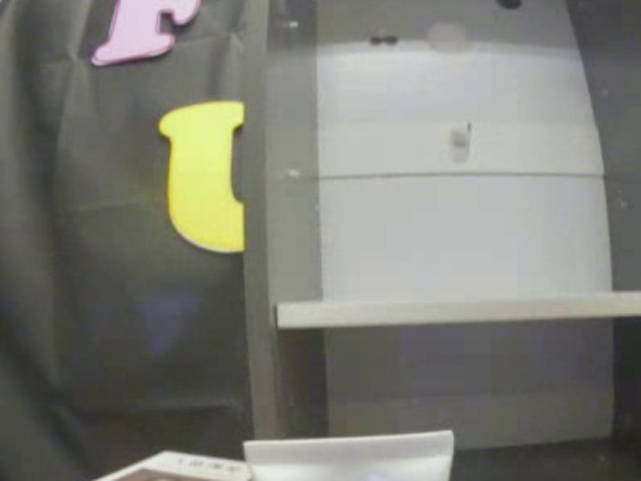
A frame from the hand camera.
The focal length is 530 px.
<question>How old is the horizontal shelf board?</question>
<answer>The photo doesn't show how old the shelf board is, so I can't tell.</answer>
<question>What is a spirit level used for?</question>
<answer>A spirit level is used to check whether a surface is perfectly horizontal or vertical.</answer>
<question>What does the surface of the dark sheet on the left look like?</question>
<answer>It is dark and mostly plain, with visible creases and folds.</answer>
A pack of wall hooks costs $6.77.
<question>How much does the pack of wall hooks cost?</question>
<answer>The pack of wall hooks costs $6.77.</answer>
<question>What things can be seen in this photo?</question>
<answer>There is a pink letter, a yellow letter, a creased dark sheet, a grey open unit with a shelf board, a white object at the bottom and part of a box-like item with printing beside it.</answer>
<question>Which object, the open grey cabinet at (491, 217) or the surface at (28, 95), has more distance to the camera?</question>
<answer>the surface at (28, 95)</answer>
